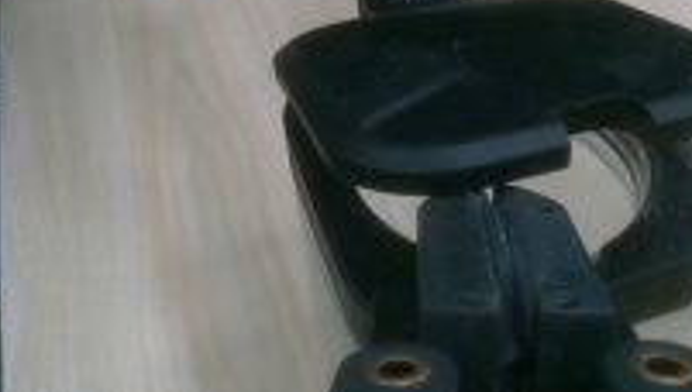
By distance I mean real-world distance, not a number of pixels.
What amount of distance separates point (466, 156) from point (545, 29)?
63mm

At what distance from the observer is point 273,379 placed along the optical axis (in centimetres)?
20.2

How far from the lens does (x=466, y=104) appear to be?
0.13 metres

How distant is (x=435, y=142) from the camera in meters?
0.12

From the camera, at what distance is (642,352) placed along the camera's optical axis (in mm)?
70

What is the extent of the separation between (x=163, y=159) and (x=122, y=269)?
0.157 ft

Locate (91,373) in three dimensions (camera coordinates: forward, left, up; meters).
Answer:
(0.206, 0.067, -0.047)

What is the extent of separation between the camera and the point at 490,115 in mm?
131

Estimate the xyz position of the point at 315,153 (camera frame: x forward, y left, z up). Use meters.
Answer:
(0.147, 0.006, 0.008)

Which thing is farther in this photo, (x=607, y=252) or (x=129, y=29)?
(x=129, y=29)

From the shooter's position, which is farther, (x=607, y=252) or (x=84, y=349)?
(x=84, y=349)

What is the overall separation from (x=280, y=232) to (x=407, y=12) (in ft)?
0.31

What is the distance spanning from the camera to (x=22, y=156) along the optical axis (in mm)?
269

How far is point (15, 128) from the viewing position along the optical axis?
279 mm

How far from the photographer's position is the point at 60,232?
24.3 centimetres

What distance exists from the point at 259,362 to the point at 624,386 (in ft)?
0.50

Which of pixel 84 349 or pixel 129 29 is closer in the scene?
pixel 84 349

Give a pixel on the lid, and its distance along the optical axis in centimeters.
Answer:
(514,84), 13.9 centimeters
